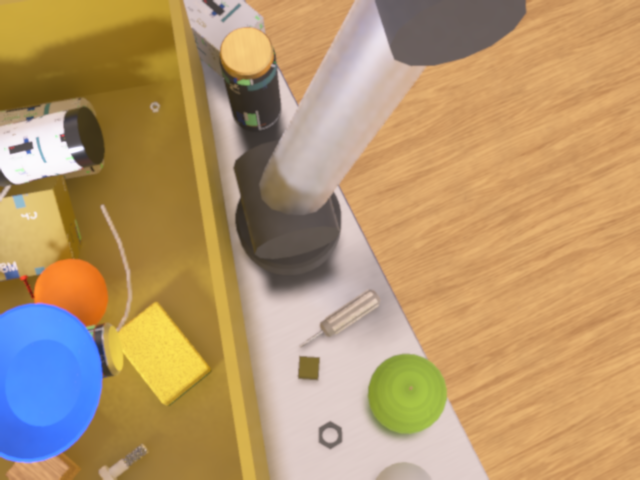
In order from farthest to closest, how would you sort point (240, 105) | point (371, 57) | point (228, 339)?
1. point (240, 105)
2. point (228, 339)
3. point (371, 57)

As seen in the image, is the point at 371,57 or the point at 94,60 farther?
the point at 94,60

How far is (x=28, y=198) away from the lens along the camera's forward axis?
0.958 meters

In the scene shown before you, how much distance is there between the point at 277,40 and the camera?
194.1cm

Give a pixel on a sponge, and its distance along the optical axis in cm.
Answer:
[162, 354], 98.8 cm

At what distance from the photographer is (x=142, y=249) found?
41.40 inches

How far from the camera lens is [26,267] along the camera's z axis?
3.244 feet

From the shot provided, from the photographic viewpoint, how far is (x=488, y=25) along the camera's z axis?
59.5cm

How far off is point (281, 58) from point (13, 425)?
4.002 ft

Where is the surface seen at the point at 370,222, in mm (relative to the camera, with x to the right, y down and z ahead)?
(101, -35, 1828)

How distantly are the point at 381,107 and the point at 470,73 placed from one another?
125.6 centimetres

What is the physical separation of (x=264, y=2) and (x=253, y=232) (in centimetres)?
114.2

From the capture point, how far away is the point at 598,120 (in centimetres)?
188.5

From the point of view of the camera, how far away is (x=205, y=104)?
3.385 ft

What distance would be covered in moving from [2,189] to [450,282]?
3.330ft

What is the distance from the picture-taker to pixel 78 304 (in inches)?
36.80

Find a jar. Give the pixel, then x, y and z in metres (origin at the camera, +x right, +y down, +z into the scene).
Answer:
(251, 78), at (-0.071, -0.169, 0.958)

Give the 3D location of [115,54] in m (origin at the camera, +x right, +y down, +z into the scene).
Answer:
(-0.229, -0.207, 1.026)
